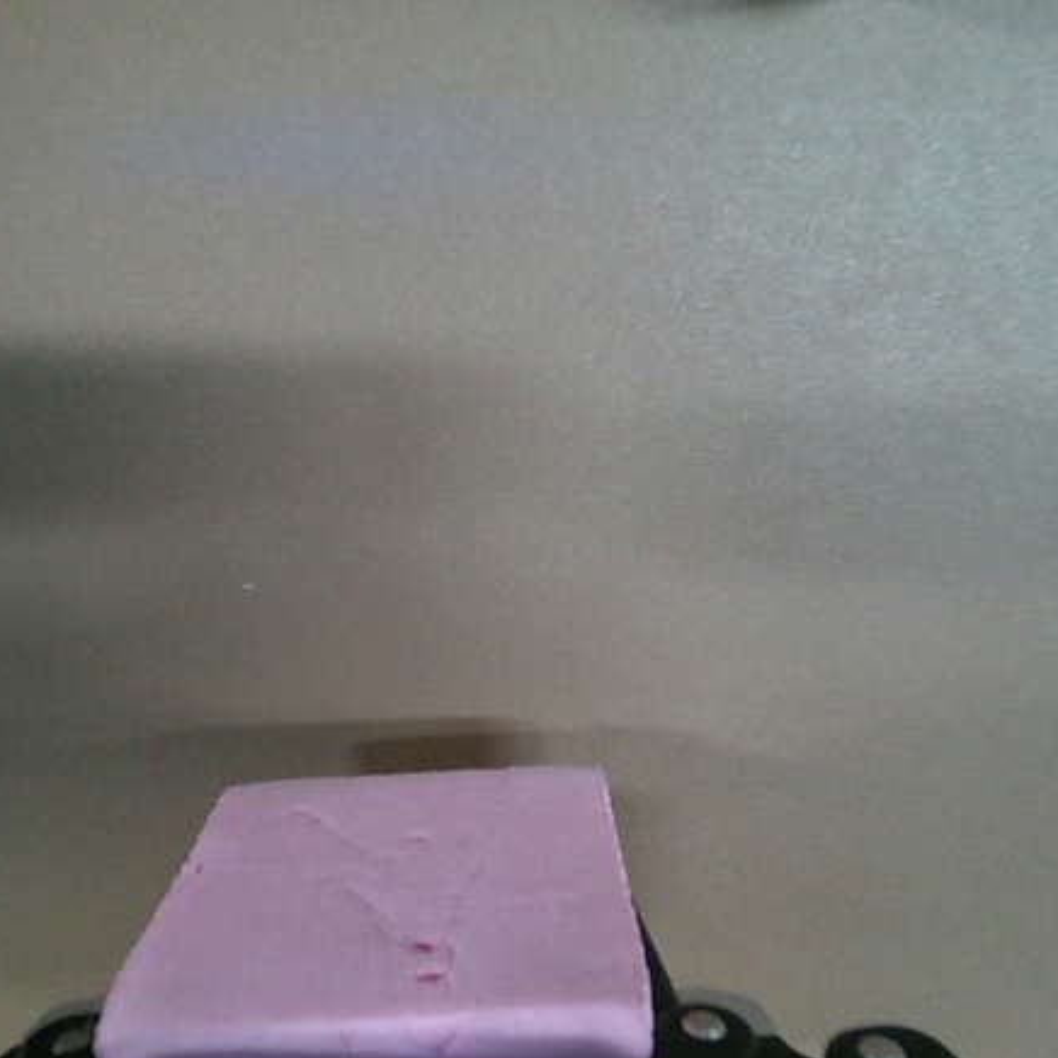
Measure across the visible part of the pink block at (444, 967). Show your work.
Actual size ≈ 6.1 cm
Edge pixels: (124, 967), (644, 967)
Size in the image = 644 − 124 = 520 px
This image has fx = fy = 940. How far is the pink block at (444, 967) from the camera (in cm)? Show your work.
Distance from the camera = focal length × actual size / size in the image = 940 × 6.1 / 520 = 11.0 cm
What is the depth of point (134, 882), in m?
0.20
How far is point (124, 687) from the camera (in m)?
0.18
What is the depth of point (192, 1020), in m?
0.10
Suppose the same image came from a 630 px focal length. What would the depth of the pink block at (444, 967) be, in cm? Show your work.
Distance from the camera = focal length × actual size / size in the image = 630 × 6.1 / 520 = 7.4 cm
